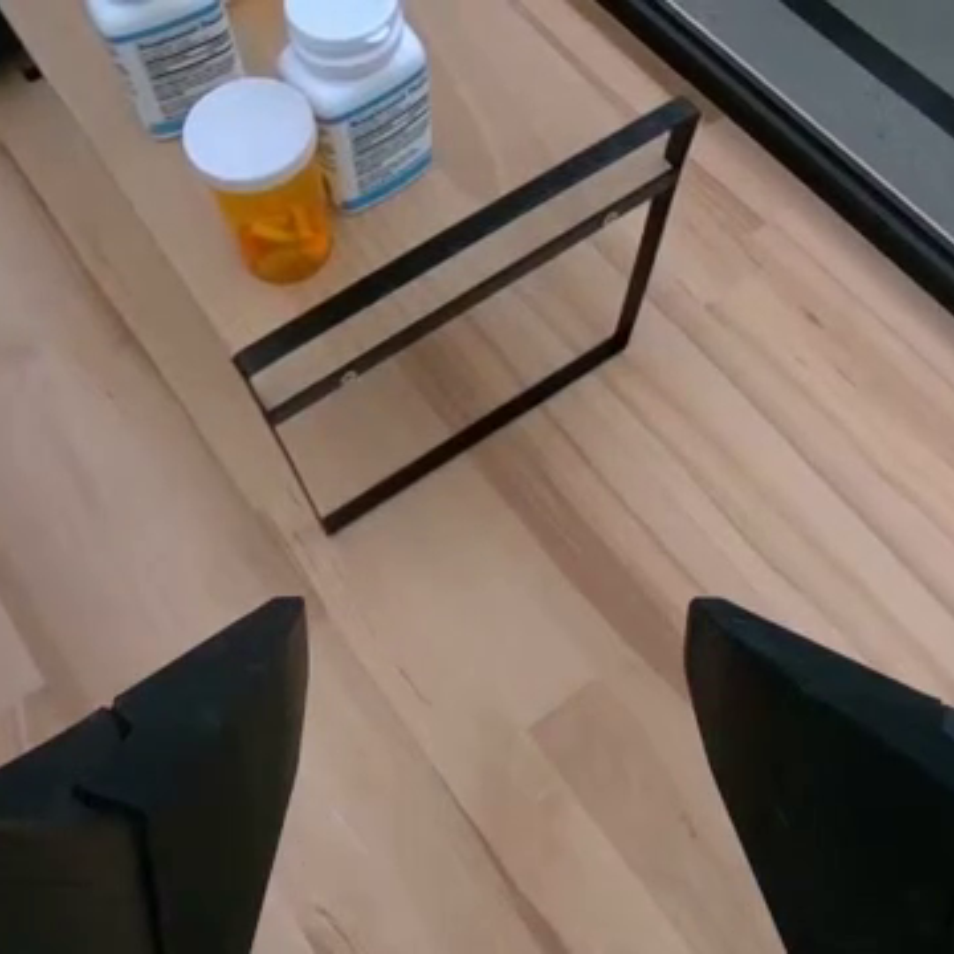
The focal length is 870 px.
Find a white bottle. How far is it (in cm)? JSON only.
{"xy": [353, 62], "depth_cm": 29.2}
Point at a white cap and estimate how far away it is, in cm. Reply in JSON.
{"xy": [253, 117], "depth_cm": 29.5}
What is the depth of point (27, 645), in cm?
45.2
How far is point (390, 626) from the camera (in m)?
0.446
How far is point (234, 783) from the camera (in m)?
0.077
